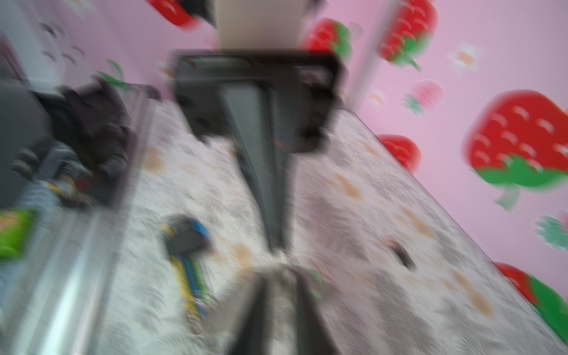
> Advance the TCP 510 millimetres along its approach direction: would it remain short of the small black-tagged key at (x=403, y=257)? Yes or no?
No
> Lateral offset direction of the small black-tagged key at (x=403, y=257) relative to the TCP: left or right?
right
